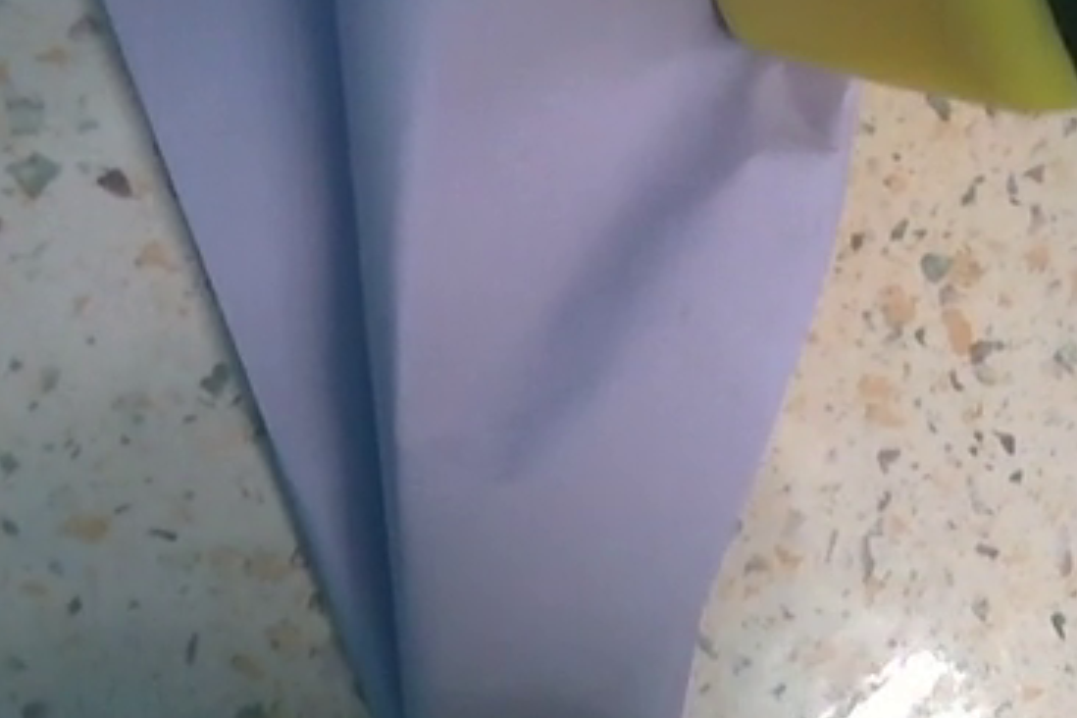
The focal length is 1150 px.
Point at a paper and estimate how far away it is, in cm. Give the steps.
Location: (510, 216)
Endpoints: (278, 458), (829, 251)
Size in the image = sqrt((829 - 278)^2 + (458 - 251)^2) = 589 px
Real size ≈ 5.2 cm
Distance from the camera = focal length * real size / size in the image = 1150 * 5.2 / 589 = 10.2 cm
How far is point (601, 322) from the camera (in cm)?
9.8
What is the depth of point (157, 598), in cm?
8.7
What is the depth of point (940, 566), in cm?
11.0
